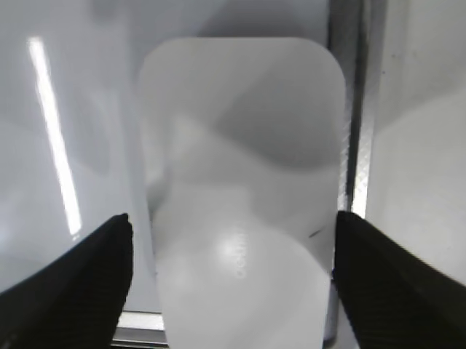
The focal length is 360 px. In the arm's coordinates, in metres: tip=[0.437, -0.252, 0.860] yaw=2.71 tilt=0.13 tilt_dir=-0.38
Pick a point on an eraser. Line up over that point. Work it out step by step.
Eraser: at (245, 197)
Where the gripper would land: (231, 234)
Offset right in the picture: about 0.005 m
Offset up in the picture: about 0.013 m
Picture right, in the arm's axes = (cos(yaw), sin(yaw)) = (cos(2.71), sin(2.71)) = (-0.908, 0.418)
Picture up, in the arm's axes = (-sin(yaw), cos(yaw)) = (-0.418, -0.908)
Move = offset right * picture right + offset up * picture up = 0.005 * (-0.908, 0.418) + 0.013 * (-0.418, -0.908) = (-0.010, -0.010) m
Goal = tip + move = (0.437, -0.252) + (-0.010, -0.010) = (0.427, -0.262) m
Distance to move = sqrt((-0.010)^2 + (-0.010)^2) = 0.014 m
Lined up before moving (within 0.02 m)? 0.014 < 0.02, so yes
